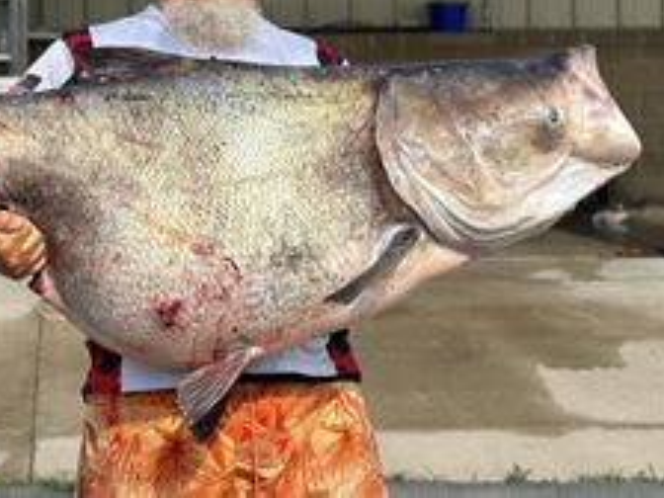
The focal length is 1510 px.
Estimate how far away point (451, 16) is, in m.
11.734
